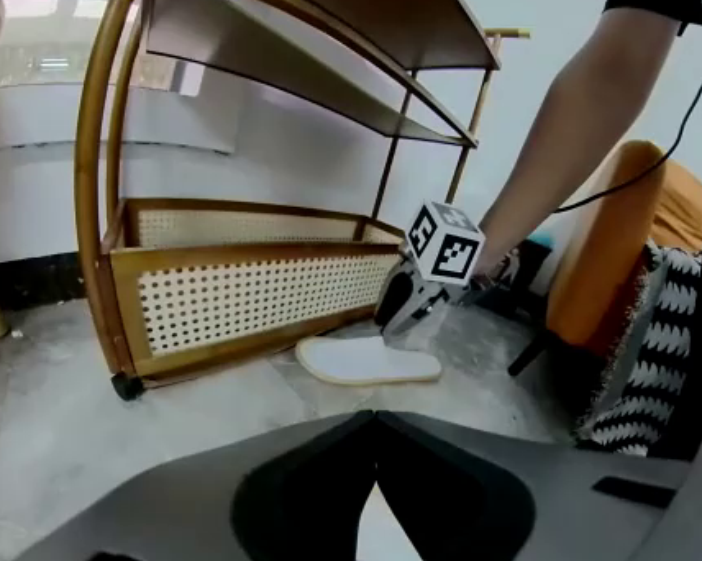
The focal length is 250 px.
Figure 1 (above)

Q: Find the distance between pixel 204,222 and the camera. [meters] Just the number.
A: 0.482
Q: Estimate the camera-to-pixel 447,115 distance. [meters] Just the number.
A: 0.382
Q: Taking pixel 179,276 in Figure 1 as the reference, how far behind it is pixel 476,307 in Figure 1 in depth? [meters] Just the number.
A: 0.597
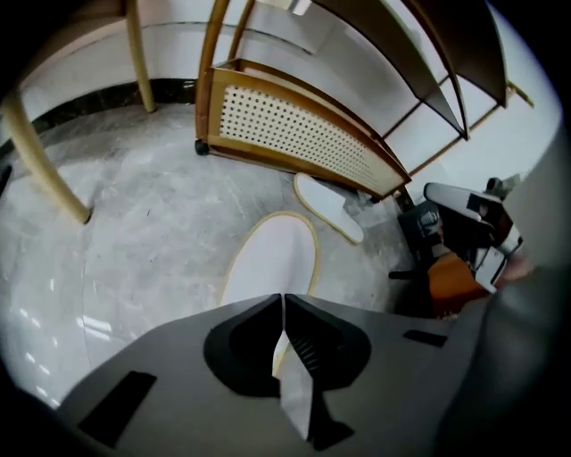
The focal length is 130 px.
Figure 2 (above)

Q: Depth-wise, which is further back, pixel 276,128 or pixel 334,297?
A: pixel 334,297
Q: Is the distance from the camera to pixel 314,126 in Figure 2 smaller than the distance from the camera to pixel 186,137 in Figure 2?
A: Yes
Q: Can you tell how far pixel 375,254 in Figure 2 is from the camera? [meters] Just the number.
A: 0.405
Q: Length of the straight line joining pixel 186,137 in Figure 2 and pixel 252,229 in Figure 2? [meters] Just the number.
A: 0.308
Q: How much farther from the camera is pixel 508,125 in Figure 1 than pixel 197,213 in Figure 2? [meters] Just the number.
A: 0.617
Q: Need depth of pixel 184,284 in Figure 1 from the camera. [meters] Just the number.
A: 0.242
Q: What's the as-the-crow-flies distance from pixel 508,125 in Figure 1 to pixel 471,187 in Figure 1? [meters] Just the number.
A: 0.324
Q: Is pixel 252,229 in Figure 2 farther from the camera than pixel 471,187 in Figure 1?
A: No
